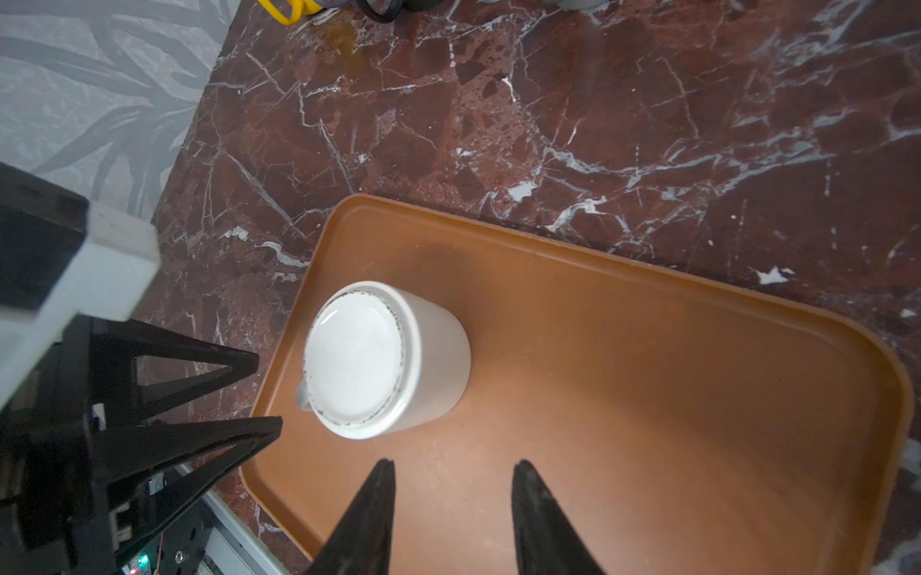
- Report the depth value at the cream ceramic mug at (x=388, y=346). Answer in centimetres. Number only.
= 17.1
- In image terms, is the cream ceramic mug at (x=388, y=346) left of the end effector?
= yes
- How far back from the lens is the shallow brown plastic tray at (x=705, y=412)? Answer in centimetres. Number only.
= 17.7
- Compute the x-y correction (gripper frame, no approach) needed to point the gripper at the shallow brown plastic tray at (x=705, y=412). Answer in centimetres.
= 14.3 to the right, then 4.8 down
